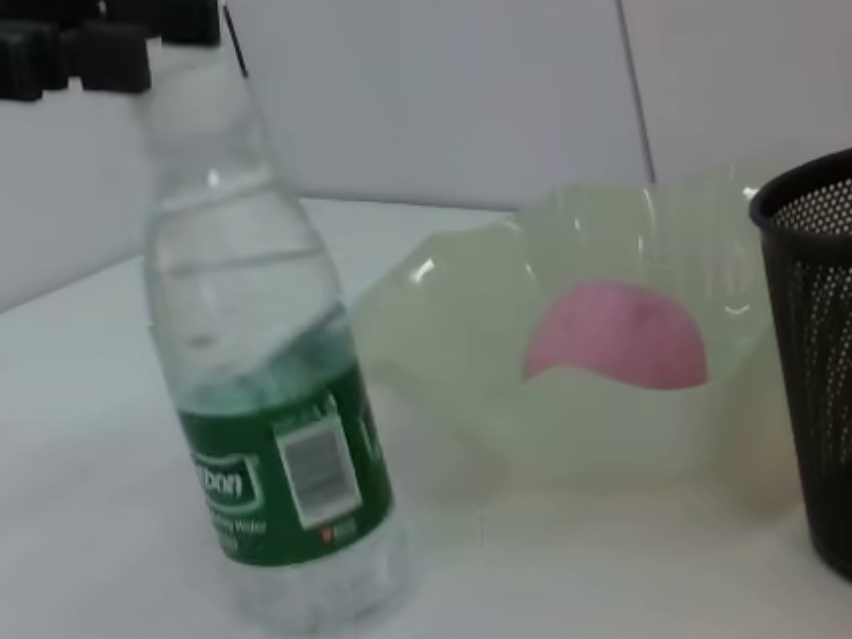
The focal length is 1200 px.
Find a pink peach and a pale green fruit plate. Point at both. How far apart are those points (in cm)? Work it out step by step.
Pink peach: at (615, 338), depth ≈ 43.3 cm
Pale green fruit plate: at (451, 316), depth ≈ 51.6 cm
Difference across the image ≈ 4.9 cm
Depth difference = 51.6 - 43.3 = 8.3 cm
Straight-line distance = √(difference across the image² + depth difference²) = √(4.9² + 8.3²) = 9.6 cm
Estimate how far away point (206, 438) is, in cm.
36.2
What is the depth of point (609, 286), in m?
0.45
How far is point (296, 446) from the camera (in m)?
0.36
